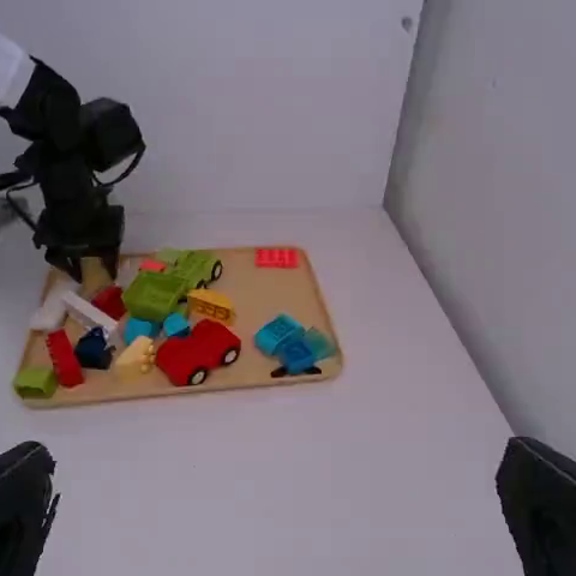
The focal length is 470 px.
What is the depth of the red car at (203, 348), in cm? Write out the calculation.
Actual size ≈ 9.0 cm
Edge pixels: (166, 373), (230, 331)
Size in the image = √((230 - 166)² + (373 - 331)²) = 77 px
Distance = focal length · actual size / size in the image = 470 · 9.0 / 77 = 54.9 cm
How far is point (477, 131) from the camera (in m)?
0.60
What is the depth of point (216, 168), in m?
0.79
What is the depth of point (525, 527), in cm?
8.6
